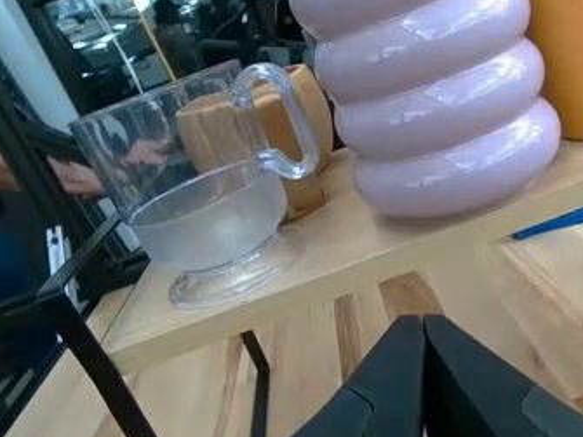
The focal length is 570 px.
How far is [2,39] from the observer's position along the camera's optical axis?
11.418 ft

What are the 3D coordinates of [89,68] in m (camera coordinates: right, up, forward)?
(-1.201, 0.903, 3.651)

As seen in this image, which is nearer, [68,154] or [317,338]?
[317,338]

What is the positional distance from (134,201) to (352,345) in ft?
0.76

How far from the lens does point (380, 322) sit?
0.45m

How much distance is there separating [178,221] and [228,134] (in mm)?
43

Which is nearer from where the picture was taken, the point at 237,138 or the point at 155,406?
the point at 237,138

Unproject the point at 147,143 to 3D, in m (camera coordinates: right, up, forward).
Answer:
(-0.060, 0.032, 0.253)

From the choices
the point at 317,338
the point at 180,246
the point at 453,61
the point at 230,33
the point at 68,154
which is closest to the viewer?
the point at 453,61

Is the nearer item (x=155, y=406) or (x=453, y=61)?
(x=453, y=61)

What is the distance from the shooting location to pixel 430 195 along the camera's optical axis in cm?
20.8

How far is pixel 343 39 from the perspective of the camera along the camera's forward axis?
0.20 metres

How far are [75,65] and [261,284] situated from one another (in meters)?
3.74

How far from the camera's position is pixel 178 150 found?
253 mm

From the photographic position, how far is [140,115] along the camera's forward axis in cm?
25.2

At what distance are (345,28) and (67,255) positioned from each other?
67.0cm

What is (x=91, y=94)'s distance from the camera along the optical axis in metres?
3.71

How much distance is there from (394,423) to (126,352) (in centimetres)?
19.7

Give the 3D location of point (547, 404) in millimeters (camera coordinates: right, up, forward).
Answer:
(31, -22, 63)

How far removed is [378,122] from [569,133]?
99 millimetres

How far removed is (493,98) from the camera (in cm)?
19.3

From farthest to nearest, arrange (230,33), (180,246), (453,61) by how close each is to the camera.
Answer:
(230,33) > (180,246) > (453,61)

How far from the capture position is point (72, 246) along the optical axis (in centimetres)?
78.2
